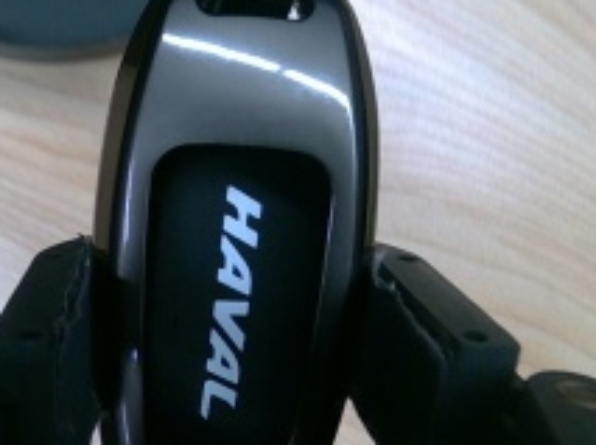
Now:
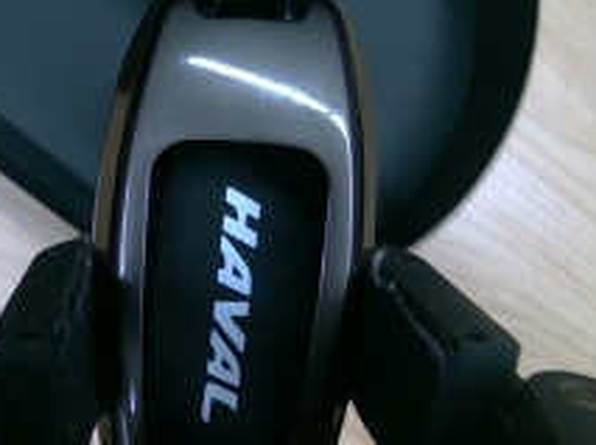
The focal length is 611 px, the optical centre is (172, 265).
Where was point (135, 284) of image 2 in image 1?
moved
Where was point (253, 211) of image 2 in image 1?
moved
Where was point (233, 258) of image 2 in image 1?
moved
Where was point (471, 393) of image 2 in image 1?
on the gripper
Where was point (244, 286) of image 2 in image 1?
moved
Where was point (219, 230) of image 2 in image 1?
moved
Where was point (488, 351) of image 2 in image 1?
on the gripper
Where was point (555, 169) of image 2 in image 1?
out of view
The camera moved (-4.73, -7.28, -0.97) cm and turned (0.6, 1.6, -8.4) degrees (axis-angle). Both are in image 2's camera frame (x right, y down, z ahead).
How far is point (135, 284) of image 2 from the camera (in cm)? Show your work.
Match in image 1: it moved, so can't triangulate
Depth by eye ≈ 8.6 cm
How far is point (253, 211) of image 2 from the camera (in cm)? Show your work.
Match in image 1: it moved, so can't triangulate
Depth by eye ≈ 8.2 cm
